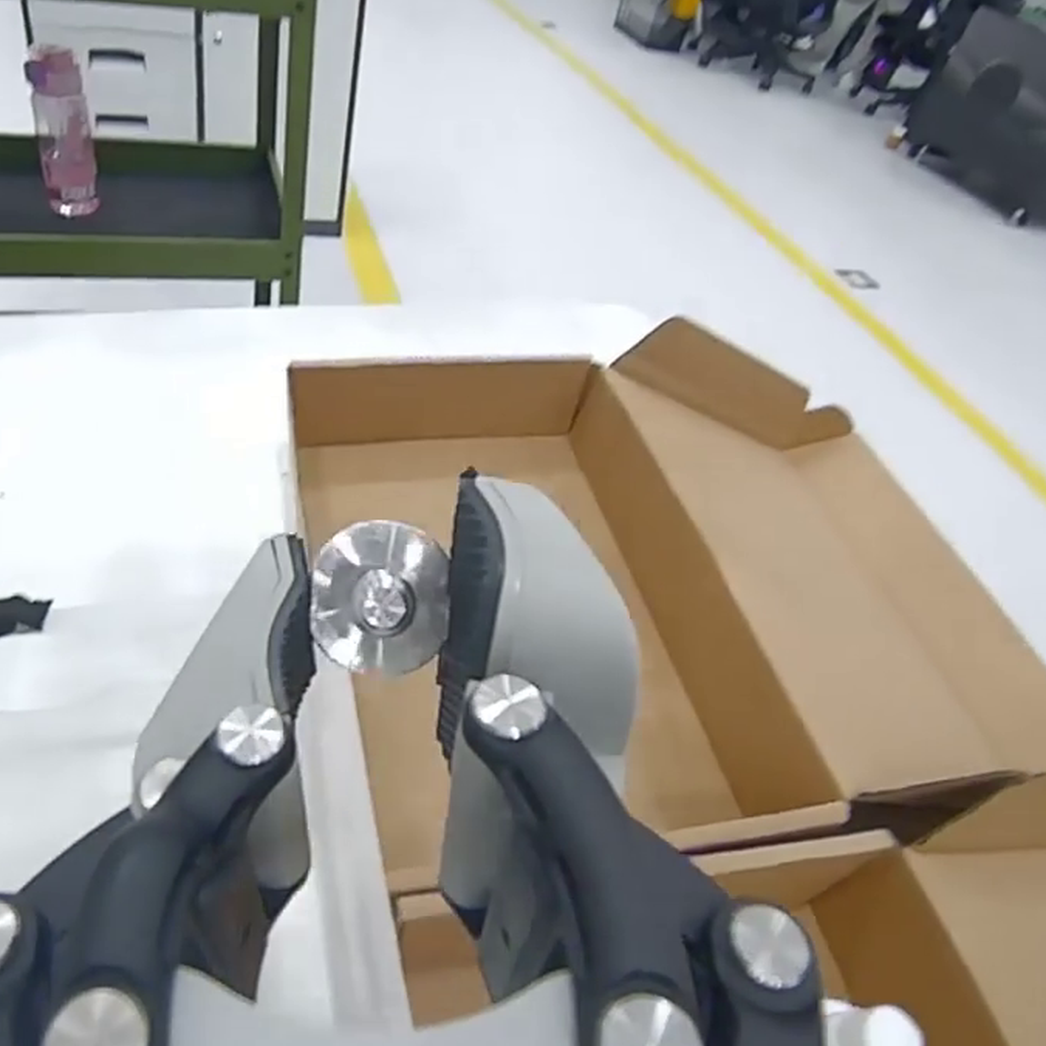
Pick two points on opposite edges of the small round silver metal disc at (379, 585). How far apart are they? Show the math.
Physical size ≈ 2.7 cm
Endpoints: (379, 520), (379, 672)
Size in the image = 672 − 520 = 152 px
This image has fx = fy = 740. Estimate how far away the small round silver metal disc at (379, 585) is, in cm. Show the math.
Depth = focal length × physical size ÷ size in the image = 740 × 2.7 ÷ 152 = 13.1 cm
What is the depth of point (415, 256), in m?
1.989
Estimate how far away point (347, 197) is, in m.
2.170
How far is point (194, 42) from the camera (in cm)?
166.6
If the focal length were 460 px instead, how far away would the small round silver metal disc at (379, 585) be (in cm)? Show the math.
Depth = focal length × physical size ÷ size in the image = 460 × 2.7 ÷ 152 = 8.2 cm
